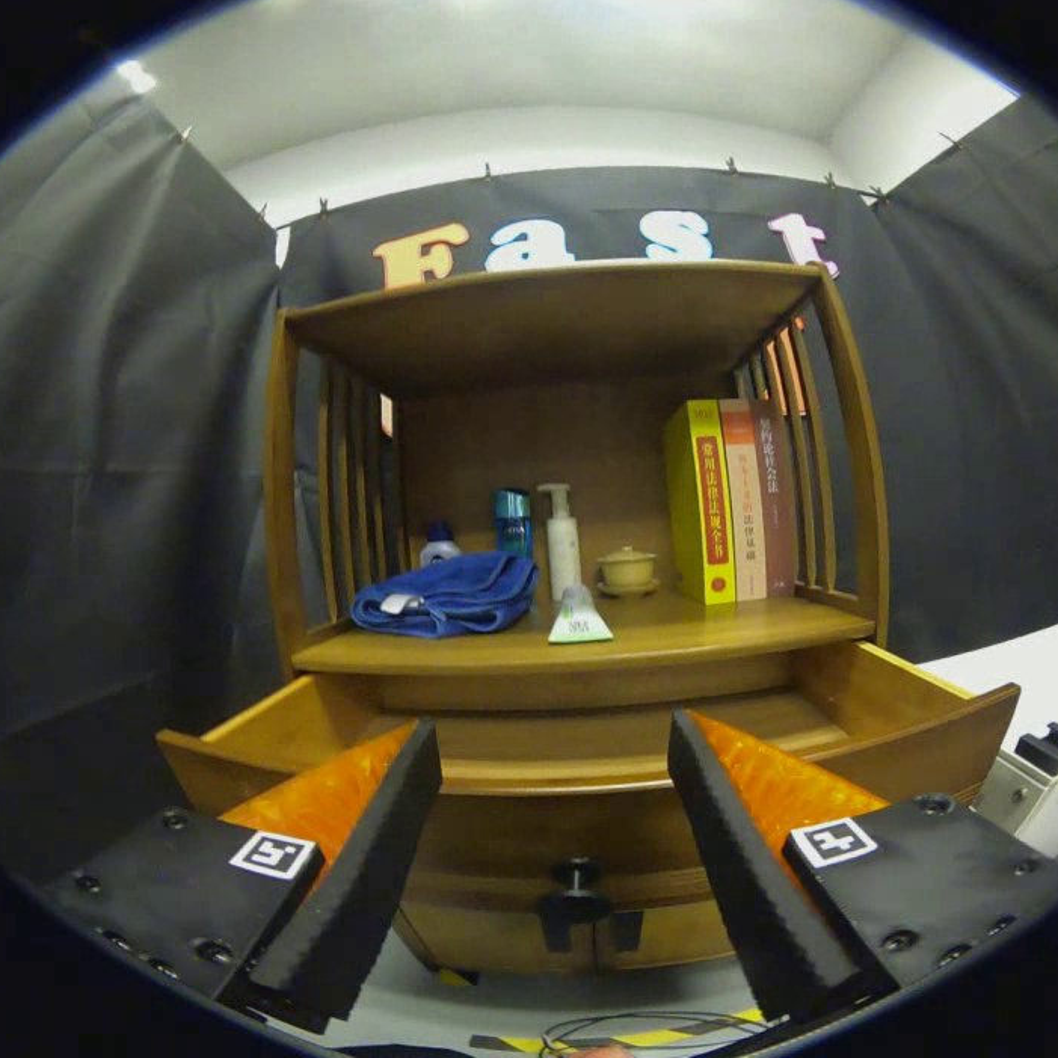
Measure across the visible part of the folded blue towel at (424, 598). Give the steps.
Real size ≈ 20.6 cm
Edges: (352, 606), (534, 587)
Size in the image = sqrt((534 - 352)^2 + (606 - 587)^2) = 183 px
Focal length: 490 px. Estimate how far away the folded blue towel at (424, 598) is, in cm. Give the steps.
Distance = focal length * real size / size in the image = 490 * 20.6 / 183 = 55.2 cm
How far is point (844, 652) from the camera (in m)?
0.400
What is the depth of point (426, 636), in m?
0.489
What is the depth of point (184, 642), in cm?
73.7
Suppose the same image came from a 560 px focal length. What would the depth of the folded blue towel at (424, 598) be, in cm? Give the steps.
Distance = focal length * real size / size in the image = 560 * 20.6 / 183 = 63.0 cm
